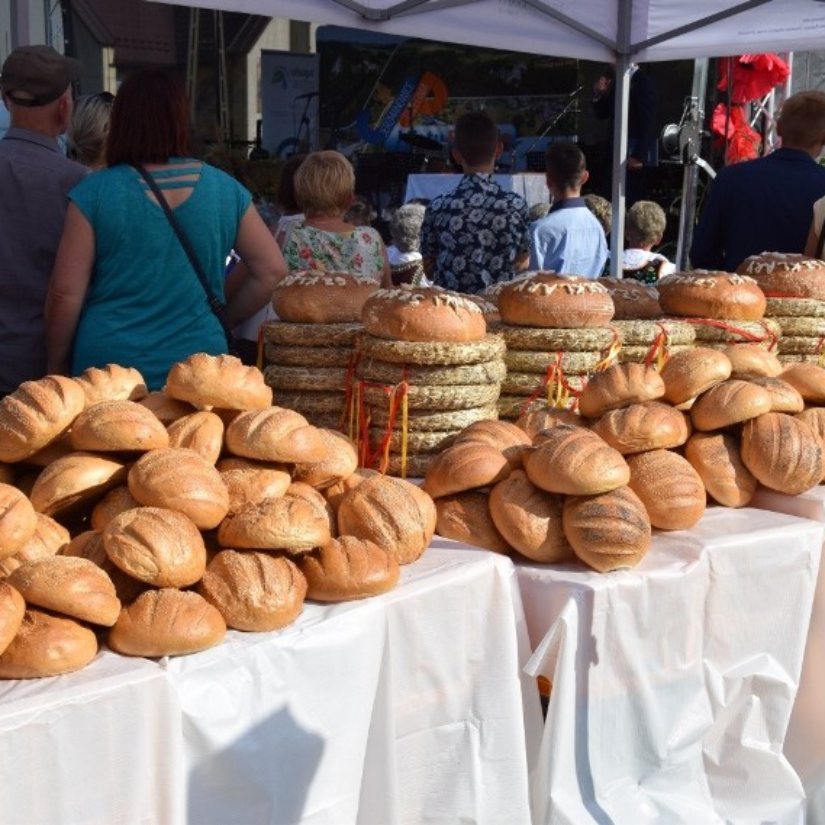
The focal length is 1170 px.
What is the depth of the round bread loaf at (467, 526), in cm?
236.3
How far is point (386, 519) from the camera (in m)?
2.119
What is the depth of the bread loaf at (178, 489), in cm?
188.5
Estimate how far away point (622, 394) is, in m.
2.533
